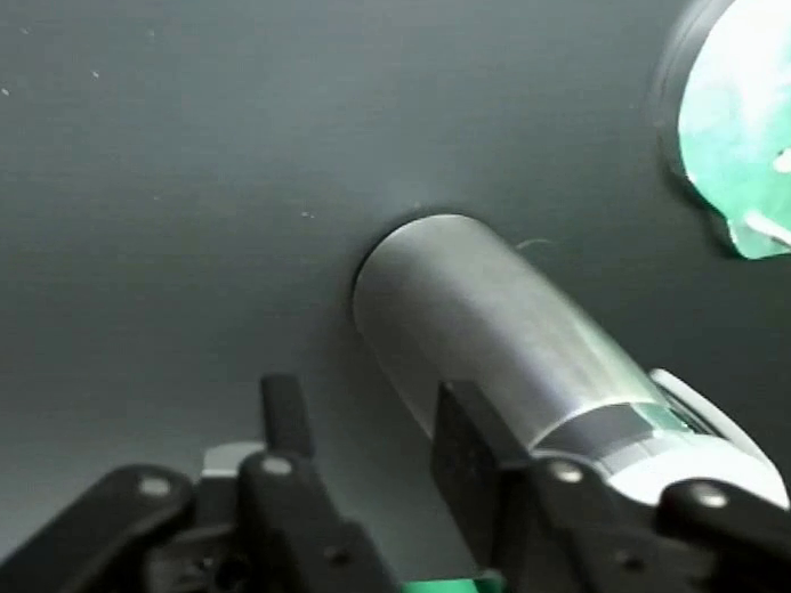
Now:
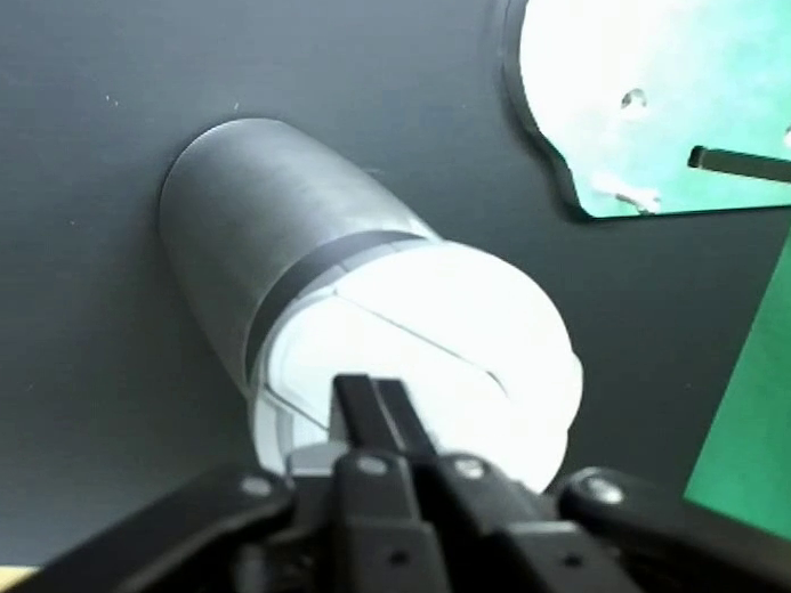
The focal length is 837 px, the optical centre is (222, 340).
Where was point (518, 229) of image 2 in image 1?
[676, 273]
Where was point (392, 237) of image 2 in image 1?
[639, 419]
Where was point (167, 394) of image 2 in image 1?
[362, 445]
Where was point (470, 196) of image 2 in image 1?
[631, 250]
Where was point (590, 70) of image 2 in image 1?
[747, 134]
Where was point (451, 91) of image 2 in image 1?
[612, 164]
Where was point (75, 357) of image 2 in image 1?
hidden
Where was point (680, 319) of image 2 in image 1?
out of view
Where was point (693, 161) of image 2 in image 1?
out of view
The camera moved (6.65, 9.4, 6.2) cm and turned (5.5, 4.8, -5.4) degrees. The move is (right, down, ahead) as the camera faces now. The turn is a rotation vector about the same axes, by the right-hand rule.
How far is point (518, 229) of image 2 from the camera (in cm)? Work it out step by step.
Match in image 1: (676, 273)
Lens distortion: small
Corrected for the turn = (676, 273) rotated by (-5.5, -4.8, 5.4) degrees = (589, 393)
Parallax in y = 393 - 229 = 164 px
Pixels from centre = 393 - 340 = 53 px
Depth = (focal length * move down - pixels from centre * move ahead) / parallax = (837 * 9.4 - 53 * 6.2) / 164 = (7867.8 - 328.6) / 164 = 7539.2 / 164 = 46.0 cm
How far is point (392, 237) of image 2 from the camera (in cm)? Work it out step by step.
Match in image 1: (639, 419)
Lens distortion: small
Corrected for the turn = (639, 419) rotated by (-5.5, -4.8, 5.4) degrees = (548, 532)
Parallax in y = 532 - 237 = 295 px
Pixels from centre = 532 - 340 = 192 px
Depth = (focal length * move down - pixels from centre * move ahead) / parallax = (837 * 9.4 - 192 * 6.2) / 295 = (7867.8 - 1190.4) / 295 = 6677.4 / 295 = 22.6 cm
